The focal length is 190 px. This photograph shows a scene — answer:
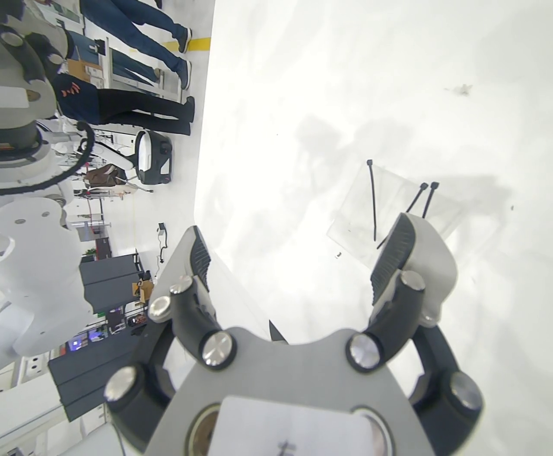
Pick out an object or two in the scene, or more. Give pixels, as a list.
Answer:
- shallow clear tray (360, 204)

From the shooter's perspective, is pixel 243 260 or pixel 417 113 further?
pixel 243 260

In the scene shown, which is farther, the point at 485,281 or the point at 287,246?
the point at 287,246

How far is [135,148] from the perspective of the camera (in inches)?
104.91

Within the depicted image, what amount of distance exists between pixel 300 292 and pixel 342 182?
0.624 ft

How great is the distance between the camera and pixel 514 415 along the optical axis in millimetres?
158

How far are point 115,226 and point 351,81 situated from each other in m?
6.609

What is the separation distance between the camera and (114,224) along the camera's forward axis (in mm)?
4925

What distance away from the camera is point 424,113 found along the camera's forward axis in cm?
18.6

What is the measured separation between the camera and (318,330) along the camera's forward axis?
11.59 inches

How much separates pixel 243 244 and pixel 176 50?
3.071m

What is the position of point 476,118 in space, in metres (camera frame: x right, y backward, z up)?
(0.155, -0.163, 0.080)

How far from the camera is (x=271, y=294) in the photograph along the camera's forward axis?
1.200ft

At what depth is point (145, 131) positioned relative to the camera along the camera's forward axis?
8.260 ft

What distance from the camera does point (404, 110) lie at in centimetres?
19.7

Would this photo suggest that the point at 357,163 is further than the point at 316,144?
No

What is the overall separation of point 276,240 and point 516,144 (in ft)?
0.982

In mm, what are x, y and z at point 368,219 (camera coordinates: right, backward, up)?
(90, -230, -7)
